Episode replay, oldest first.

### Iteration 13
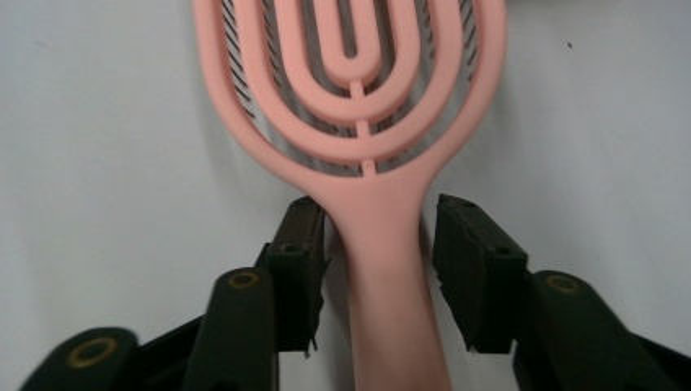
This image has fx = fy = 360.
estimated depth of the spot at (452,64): 8.0 centimetres
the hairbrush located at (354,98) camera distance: 7.8 centimetres

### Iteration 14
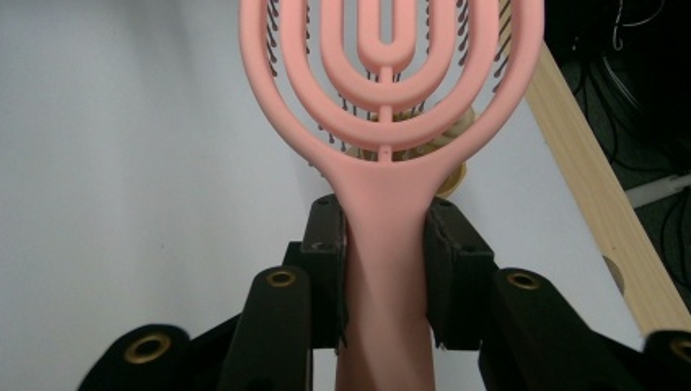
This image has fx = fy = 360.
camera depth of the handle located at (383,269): 8.3 centimetres

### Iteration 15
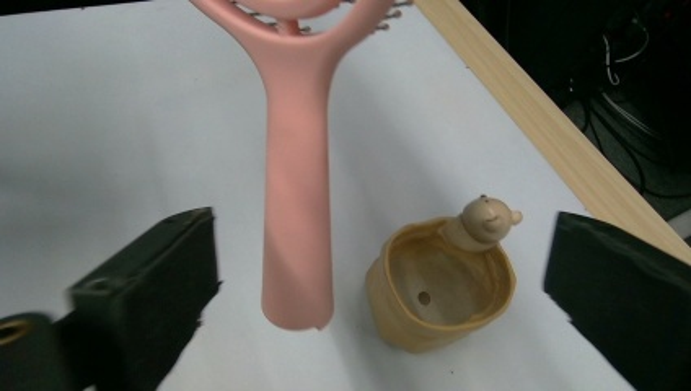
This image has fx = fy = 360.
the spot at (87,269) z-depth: 24.8 centimetres
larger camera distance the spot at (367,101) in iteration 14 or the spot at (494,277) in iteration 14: The spot at (367,101) in iteration 14
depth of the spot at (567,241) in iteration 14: 33.1 centimetres

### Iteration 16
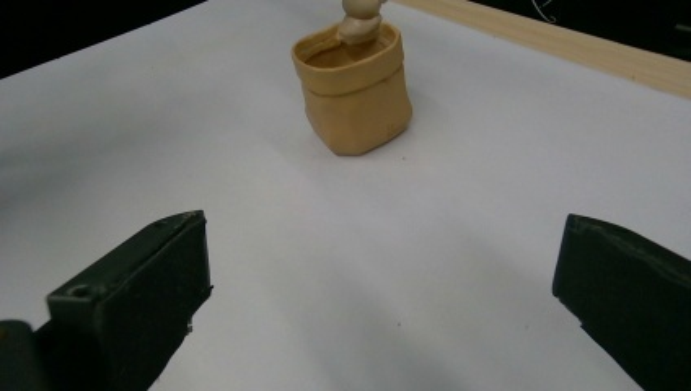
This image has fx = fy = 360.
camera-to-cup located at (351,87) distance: 23.4 centimetres
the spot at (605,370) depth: 16.4 centimetres

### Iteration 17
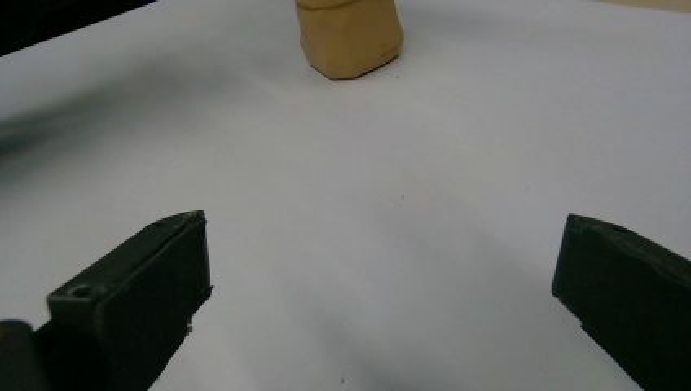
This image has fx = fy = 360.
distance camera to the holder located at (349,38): 26.4 centimetres
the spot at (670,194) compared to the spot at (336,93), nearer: The spot at (670,194)
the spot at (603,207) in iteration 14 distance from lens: 38.3 centimetres
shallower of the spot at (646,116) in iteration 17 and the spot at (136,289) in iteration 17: The spot at (136,289) in iteration 17
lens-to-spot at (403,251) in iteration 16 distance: 22.1 centimetres
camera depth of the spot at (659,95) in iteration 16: 27.9 centimetres
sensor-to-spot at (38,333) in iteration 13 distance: 10.8 centimetres
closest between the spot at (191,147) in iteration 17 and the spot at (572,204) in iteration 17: The spot at (572,204) in iteration 17
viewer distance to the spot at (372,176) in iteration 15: 31.5 centimetres
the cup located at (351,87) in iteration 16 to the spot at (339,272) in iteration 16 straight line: 12.0 centimetres
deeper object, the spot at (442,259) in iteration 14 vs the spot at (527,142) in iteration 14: The spot at (527,142) in iteration 14
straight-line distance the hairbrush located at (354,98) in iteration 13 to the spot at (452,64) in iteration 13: 2.4 centimetres
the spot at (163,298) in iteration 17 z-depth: 7.0 centimetres
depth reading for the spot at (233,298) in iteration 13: 6.0 centimetres
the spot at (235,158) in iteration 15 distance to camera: 30.8 centimetres
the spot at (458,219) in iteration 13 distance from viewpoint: 8.0 centimetres
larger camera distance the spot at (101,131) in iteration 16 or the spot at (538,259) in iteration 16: The spot at (101,131) in iteration 16
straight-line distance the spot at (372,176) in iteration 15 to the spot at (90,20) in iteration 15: 34.5 centimetres
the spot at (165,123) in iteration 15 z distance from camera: 31.9 centimetres
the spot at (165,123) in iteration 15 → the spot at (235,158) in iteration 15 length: 7.6 centimetres
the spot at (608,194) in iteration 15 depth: 36.6 centimetres
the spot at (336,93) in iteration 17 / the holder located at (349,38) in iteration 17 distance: 4.1 centimetres
